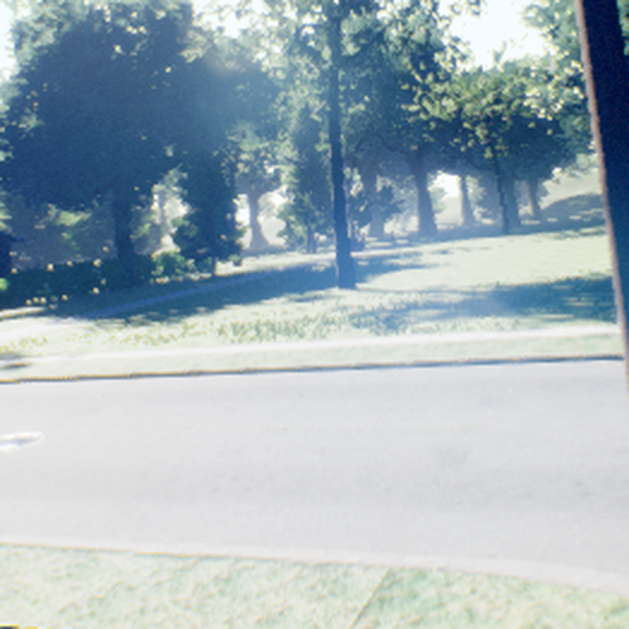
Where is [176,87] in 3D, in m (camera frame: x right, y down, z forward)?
(-10.45, -17.35, 56.07)

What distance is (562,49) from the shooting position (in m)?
72.2

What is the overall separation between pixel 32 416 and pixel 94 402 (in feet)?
4.05

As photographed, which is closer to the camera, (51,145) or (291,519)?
(291,519)

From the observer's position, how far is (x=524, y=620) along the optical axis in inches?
235

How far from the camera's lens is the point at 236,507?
9.36m

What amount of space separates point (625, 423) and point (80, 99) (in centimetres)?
4697

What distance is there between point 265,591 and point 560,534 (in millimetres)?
2725

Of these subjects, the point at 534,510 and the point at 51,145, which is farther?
the point at 51,145

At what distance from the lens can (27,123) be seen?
174 ft

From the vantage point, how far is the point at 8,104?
167 ft

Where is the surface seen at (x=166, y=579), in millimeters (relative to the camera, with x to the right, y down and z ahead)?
(-1300, 2247, 7443)

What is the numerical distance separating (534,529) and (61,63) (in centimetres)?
4967

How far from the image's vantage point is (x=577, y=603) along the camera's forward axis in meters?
6.10

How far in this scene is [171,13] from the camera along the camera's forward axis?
5294 cm

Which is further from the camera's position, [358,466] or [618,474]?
[358,466]

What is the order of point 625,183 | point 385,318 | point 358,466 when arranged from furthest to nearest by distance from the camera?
point 385,318
point 358,466
point 625,183

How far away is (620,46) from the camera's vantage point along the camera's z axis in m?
3.79

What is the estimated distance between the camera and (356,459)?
34.5ft

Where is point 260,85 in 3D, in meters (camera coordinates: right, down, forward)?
(-4.34, -18.55, 59.16)

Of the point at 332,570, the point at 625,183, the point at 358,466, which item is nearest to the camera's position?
the point at 625,183

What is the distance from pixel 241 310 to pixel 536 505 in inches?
955

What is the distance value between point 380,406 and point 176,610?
672 cm
